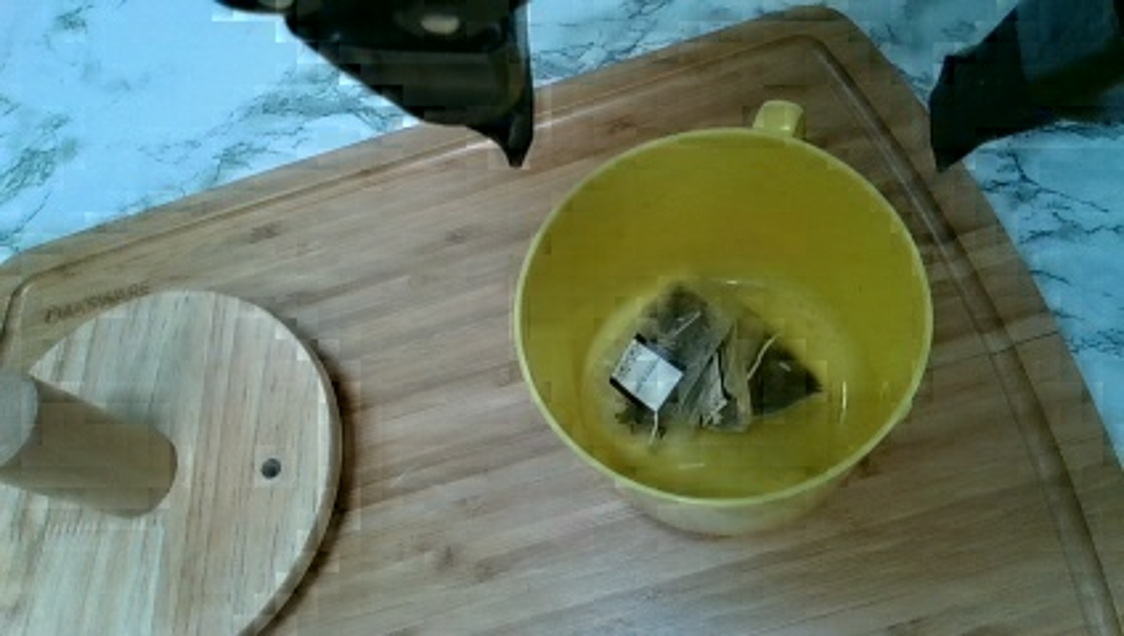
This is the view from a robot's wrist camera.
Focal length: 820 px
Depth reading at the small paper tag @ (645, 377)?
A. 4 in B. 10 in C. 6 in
B
